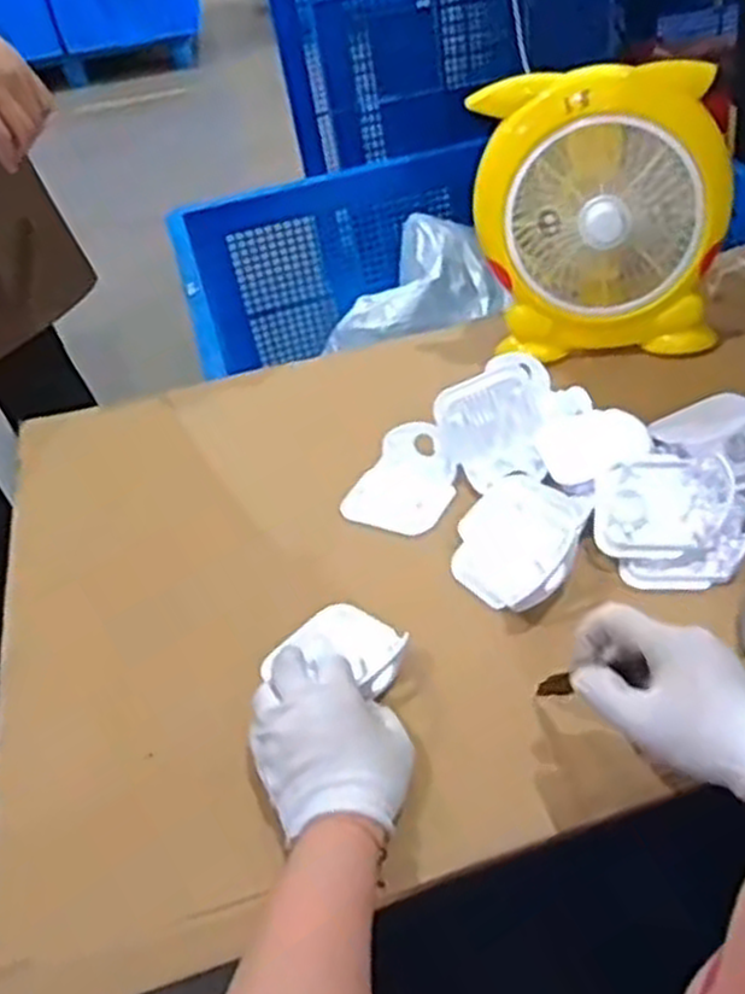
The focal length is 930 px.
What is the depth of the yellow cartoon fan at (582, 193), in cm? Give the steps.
Opposite edges: (598, 63), (598, 351)
True size ≈ 27.7 cm
Apparent size = 351 - 63 = 288 px
Distance from the camera = focal length · true size / apparent size = 930 · 27.7 / 288 = 89.4 cm
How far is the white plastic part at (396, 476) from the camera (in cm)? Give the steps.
Opposite edges: (433, 423), (366, 526)
True size ≈ 11.0 cm
Apparent size = √((433 - 366)² + (526 - 423)²) = 123 px
Distance from the camera = focal length · true size / apparent size = 930 · 11.0 / 123 = 83.2 cm
